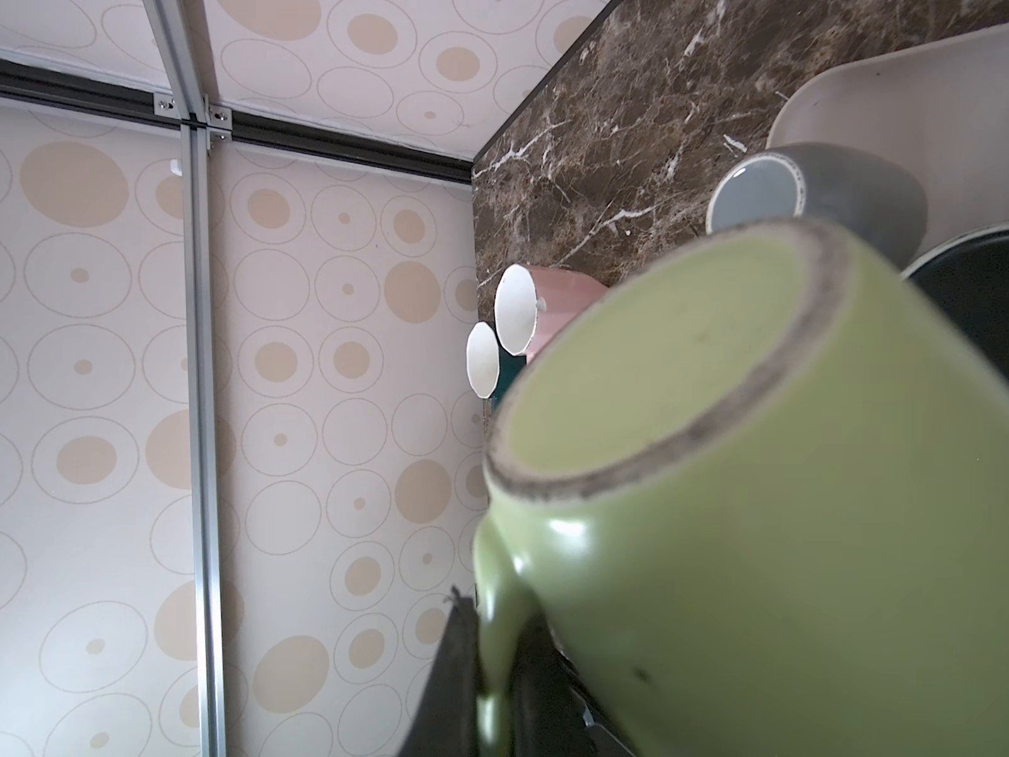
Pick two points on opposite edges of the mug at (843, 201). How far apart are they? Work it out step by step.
Real size ~ 11.4 cm
Endpoints: (721, 179), (926, 217)
Size in pixels = sqrt((926 - 721)**2 + (217 - 179)**2) = 208 px
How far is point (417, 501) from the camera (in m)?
0.751
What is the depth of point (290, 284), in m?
0.666
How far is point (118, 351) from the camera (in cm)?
56.2
